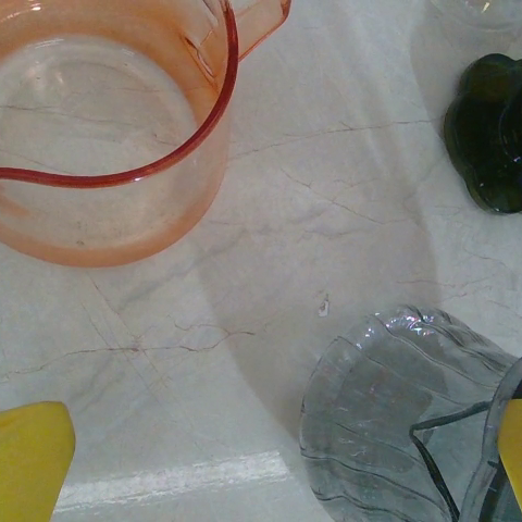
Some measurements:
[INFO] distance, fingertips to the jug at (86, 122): 14.7 centimetres
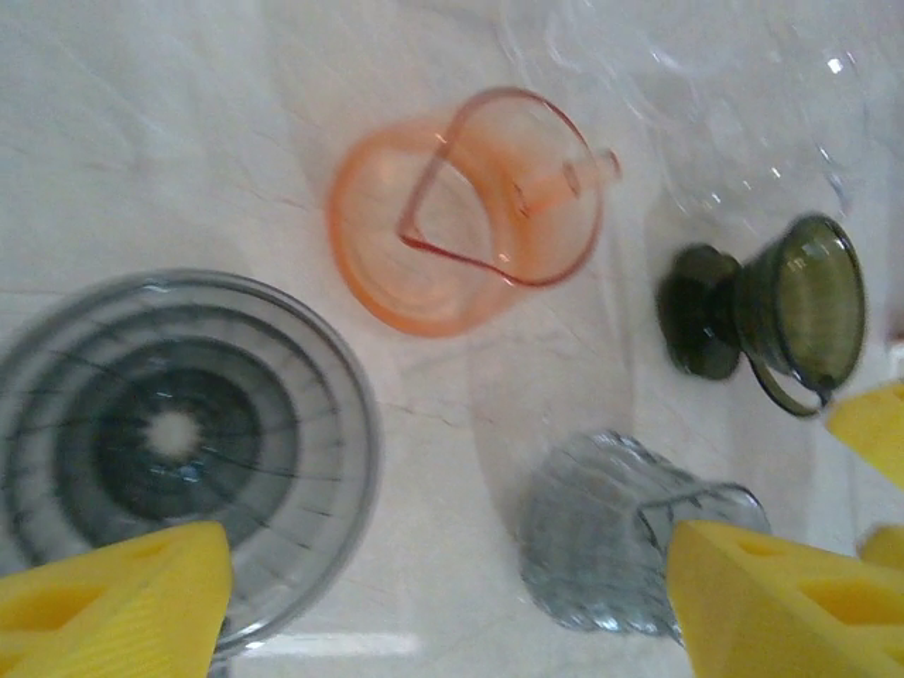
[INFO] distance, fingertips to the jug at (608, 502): 18.5 centimetres
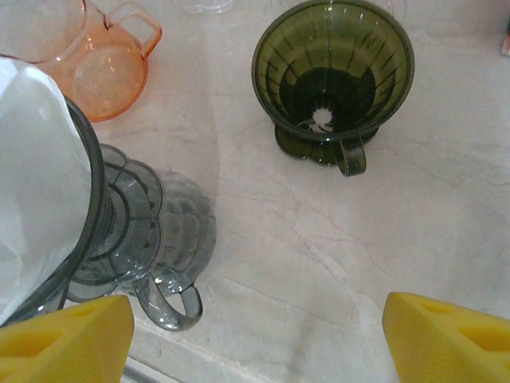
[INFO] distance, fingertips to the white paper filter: 9.3 centimetres
